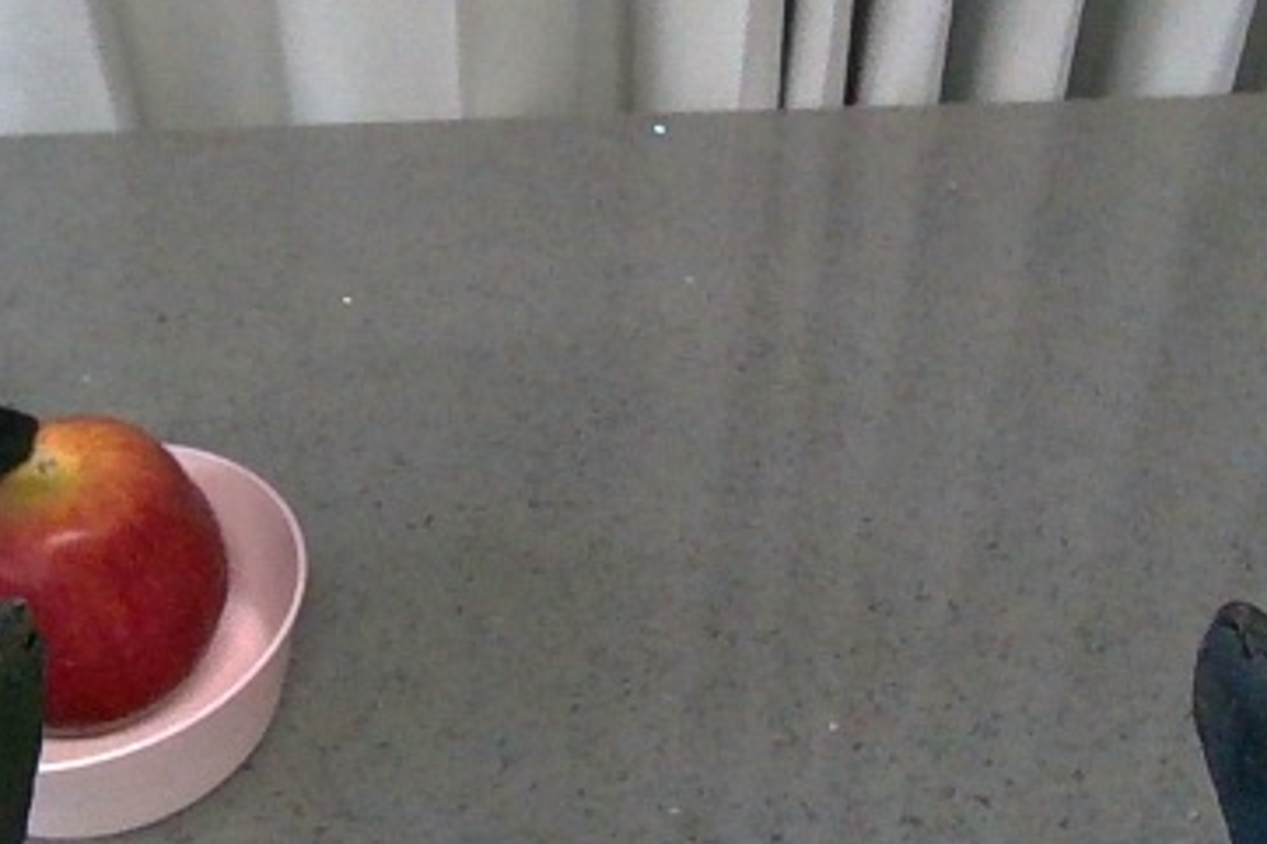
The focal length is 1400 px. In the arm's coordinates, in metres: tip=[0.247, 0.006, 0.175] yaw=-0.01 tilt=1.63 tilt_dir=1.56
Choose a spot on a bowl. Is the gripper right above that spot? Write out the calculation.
Bowl: pixel (110, 782)
Spot straight below the gripper: below the image
Offset right in the image ≈ -0.115 m
Offset up in the image ≈ 0.184 m
Image right, in the arm's axes = (cos(yaw), sin(yaw)) = (cos(-0.01), sin(-0.01)) = (1.000, -0.010)
Image up, in the arm's axes = (-sin(yaw), cos(yaw)) = (0.010, 1.000)
Move = offset right · image right + offset up · image up = -0.115 · (1.000, -0.010) + 0.184 · (0.010, 1.000) = (-0.113, 0.185) m
Goal = tip + move = (0.247, 0.006) + (-0.113, 0.185) = (0.134, 0.191) m
Distance to move = √((-0.113)² + 0.185²) = 0.217 m
Lined up (within 0.02 m)? 0.217 ≥ 0.02, so no
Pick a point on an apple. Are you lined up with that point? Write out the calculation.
Apple: pixel (103, 537)
Spot straight below the gripper: below the image
Offset right in the image ≈ -0.116 m
Offset up in the image ≈ 0.215 m
Image right, in the arm's axes = (cos(yaw), sin(yaw)) = (cos(-0.01), sin(-0.01)) = (1.000, -0.010)
Image up, in the arm's axes = (-sin(yaw), cos(yaw)) = (0.010, 1.000)
Move = offset right · image right + offset up · image up = -0.116 · (1.000, -0.010) + 0.215 · (0.010, 1.000) = (-0.114, 0.216) m
Goal = tip + move = (0.247, 0.006) + (-0.114, 0.216) = (0.133, 0.222) m
Distance to move = √((-0.114)² + 0.216²) = 0.244 m
Lined up (within 0.02 m)? 0.244 ≥ 0.02, so no
